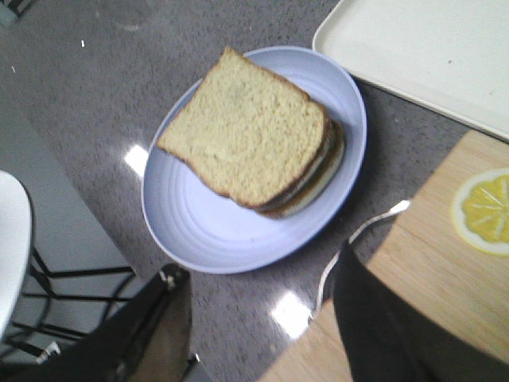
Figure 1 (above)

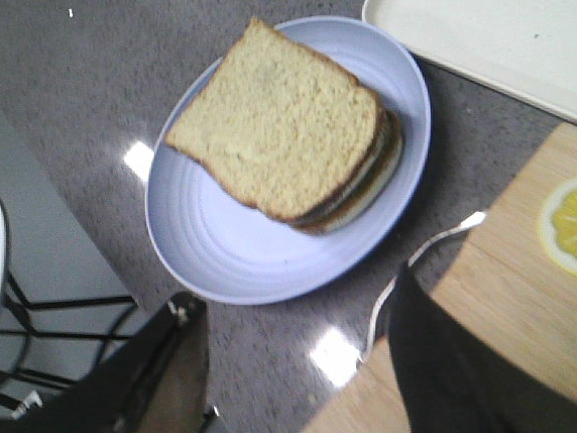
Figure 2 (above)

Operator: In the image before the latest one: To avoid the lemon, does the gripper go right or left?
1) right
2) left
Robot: 2
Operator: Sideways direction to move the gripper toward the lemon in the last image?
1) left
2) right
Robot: 2
